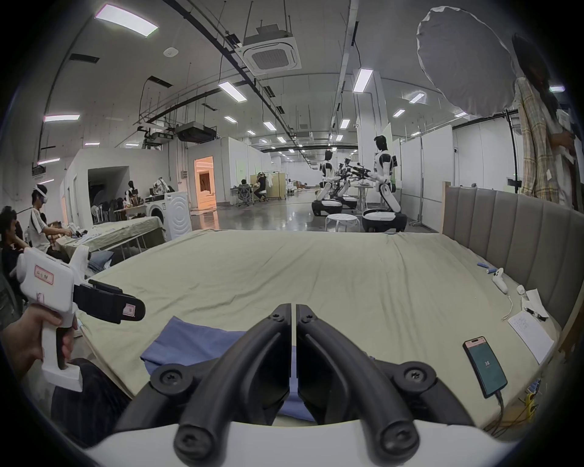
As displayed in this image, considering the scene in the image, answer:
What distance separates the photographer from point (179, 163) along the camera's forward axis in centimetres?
636.8

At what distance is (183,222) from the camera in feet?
8.71

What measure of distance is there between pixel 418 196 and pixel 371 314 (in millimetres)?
3636

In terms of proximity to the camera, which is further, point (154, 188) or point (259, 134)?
point (259, 134)

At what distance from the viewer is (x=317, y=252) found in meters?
0.80

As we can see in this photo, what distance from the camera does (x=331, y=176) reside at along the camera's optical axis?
3785mm

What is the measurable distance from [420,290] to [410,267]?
6.97 inches

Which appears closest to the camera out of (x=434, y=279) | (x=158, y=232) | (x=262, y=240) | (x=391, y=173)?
(x=434, y=279)

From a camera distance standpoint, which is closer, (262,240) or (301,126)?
(262,240)

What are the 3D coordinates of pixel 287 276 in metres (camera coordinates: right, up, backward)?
(-0.014, -0.150, -0.591)

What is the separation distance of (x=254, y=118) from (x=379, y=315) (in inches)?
380.51

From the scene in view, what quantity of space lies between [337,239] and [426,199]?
2.89m

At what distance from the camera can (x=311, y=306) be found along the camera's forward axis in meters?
0.43

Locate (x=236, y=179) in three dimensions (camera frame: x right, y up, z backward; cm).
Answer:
(-252.9, 246.3, -740.0)

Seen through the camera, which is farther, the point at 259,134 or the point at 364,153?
the point at 259,134

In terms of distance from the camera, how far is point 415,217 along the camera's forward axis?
3067mm

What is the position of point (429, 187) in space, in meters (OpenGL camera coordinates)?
(2.524, 0.855, -2.465)

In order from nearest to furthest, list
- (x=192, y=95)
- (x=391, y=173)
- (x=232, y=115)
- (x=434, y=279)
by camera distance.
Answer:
1. (x=434, y=279)
2. (x=391, y=173)
3. (x=192, y=95)
4. (x=232, y=115)

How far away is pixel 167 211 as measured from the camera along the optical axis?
7.363 ft

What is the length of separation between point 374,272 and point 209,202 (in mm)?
8343

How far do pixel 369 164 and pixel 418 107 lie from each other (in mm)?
4956

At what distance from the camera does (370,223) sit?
2436 mm

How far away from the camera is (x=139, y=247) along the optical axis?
5.041ft
